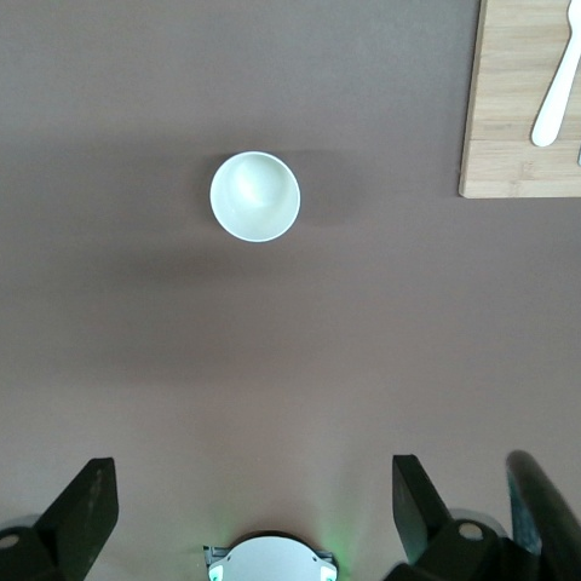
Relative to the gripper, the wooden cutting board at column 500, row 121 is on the right.
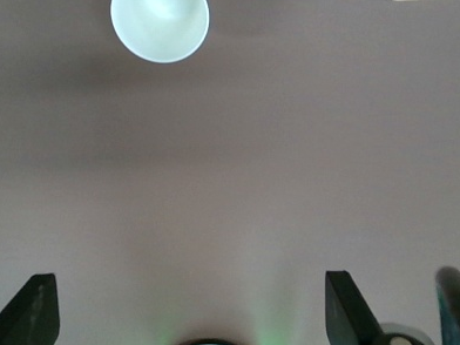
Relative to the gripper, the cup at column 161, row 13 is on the left.
